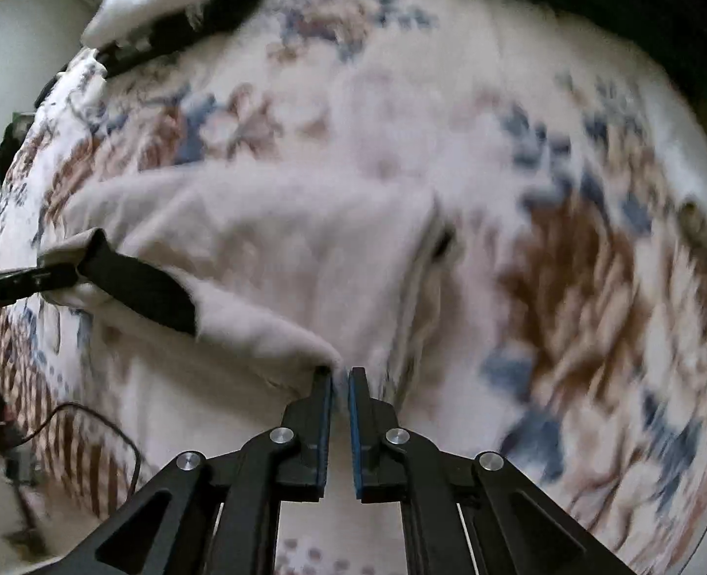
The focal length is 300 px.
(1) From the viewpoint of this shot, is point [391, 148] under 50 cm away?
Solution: yes
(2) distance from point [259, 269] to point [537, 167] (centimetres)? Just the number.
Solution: 20.5
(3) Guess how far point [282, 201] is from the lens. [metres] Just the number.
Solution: 0.152
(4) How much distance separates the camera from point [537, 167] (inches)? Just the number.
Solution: 7.1
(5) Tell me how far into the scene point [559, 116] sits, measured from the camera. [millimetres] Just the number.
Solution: 181
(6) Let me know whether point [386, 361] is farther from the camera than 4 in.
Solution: yes
